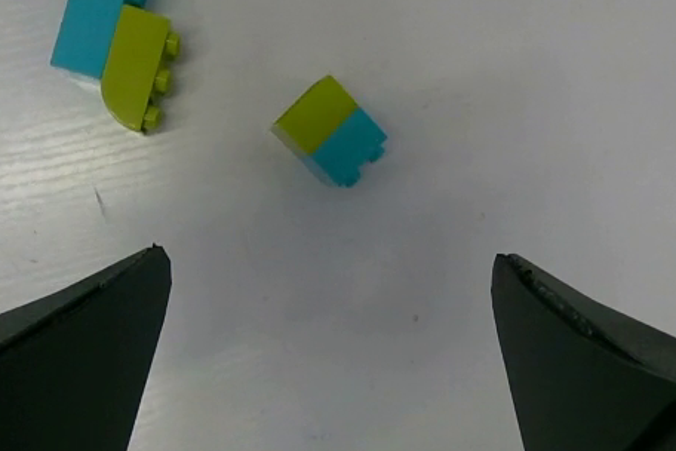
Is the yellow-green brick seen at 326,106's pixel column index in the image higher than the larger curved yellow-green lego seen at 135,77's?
yes
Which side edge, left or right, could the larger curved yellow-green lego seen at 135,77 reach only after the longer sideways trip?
right
